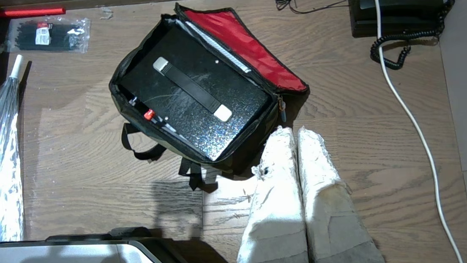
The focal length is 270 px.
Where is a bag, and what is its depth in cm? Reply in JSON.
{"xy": [237, 159], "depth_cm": 54.7}
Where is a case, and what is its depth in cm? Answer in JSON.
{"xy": [237, 97], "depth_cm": 53.4}
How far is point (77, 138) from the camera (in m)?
0.699
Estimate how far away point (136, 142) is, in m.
0.687
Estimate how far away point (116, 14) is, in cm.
75.6
